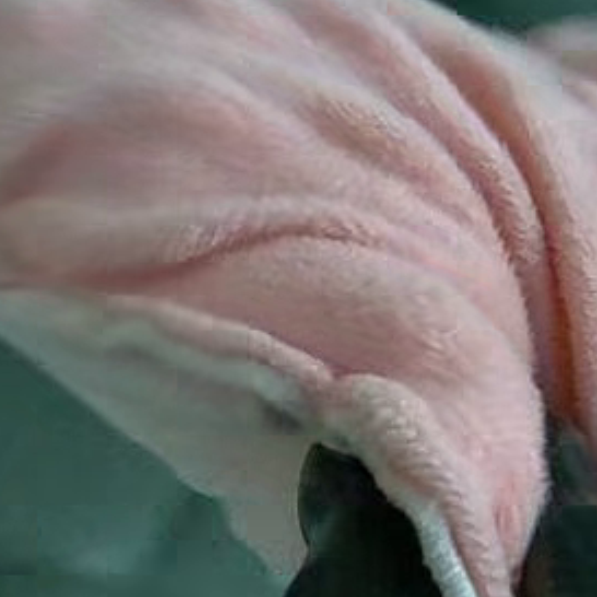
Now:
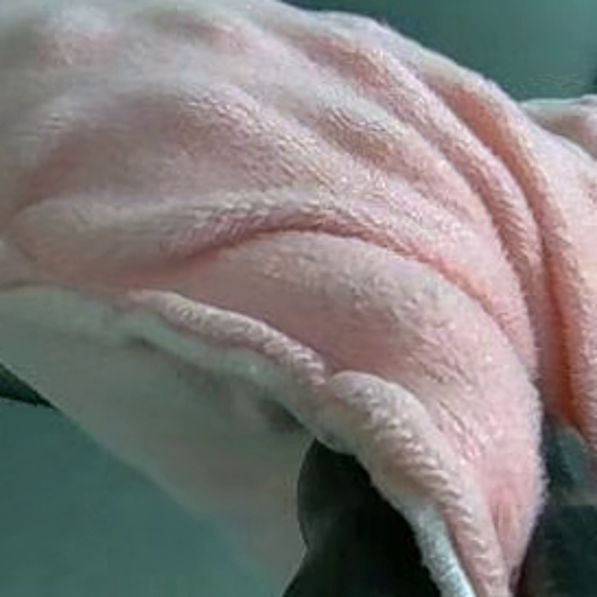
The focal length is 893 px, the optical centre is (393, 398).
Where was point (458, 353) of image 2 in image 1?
moved
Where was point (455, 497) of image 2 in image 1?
moved
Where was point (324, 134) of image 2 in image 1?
moved
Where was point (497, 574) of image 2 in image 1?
moved
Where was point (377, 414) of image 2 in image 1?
moved
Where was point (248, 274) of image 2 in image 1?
moved
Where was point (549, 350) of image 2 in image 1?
moved
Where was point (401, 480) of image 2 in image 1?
moved
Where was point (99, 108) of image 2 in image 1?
moved
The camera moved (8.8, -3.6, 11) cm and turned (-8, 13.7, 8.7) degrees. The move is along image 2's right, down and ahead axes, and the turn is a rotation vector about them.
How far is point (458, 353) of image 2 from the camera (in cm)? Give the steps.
In image 1: it moved, so can't triangulate
Depth ≈ 7.5 cm
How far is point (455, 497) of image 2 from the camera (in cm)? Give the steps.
In image 1: it moved, so can't triangulate
Depth ≈ 6.4 cm
